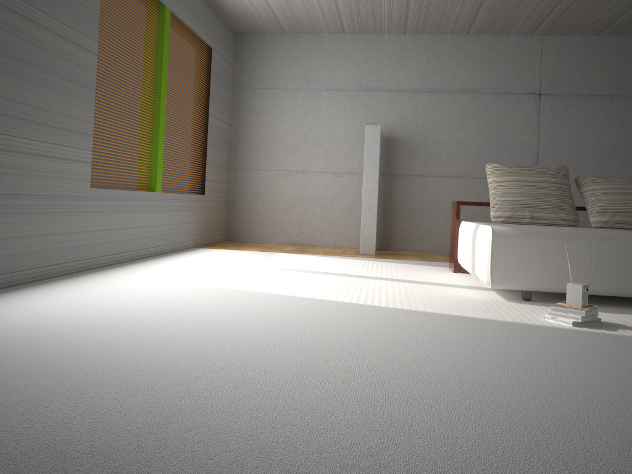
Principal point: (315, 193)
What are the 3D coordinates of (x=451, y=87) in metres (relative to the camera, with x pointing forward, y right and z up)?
(7.84, 1.95, 1.51)

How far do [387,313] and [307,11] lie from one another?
5070mm

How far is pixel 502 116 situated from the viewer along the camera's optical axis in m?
7.74

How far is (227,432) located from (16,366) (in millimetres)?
952

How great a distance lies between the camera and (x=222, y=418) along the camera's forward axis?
1563mm

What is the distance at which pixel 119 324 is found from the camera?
2.64m

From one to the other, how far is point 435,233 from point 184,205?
3562 mm

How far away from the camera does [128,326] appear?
8.52ft

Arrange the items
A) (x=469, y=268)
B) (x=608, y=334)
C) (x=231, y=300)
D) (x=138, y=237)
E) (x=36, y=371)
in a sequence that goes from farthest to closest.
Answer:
(x=138, y=237) → (x=469, y=268) → (x=231, y=300) → (x=608, y=334) → (x=36, y=371)

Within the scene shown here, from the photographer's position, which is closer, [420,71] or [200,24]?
[200,24]

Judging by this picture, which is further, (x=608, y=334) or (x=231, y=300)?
(x=231, y=300)

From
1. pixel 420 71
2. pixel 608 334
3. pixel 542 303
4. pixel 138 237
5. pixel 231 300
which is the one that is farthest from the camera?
pixel 420 71

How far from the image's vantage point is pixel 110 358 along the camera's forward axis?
6.84 ft

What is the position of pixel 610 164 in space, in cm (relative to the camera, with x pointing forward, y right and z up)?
(754, 407, 40)

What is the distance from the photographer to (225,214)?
8117 millimetres

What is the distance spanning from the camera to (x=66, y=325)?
2.56 meters

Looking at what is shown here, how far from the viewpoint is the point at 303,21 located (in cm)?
758

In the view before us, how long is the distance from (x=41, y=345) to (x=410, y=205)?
6192 millimetres

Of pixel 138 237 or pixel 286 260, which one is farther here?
pixel 286 260

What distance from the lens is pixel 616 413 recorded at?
1754 mm

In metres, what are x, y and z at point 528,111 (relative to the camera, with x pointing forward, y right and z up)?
(7.70, 3.00, 1.16)

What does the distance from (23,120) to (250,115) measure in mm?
4810

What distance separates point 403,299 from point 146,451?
8.57ft
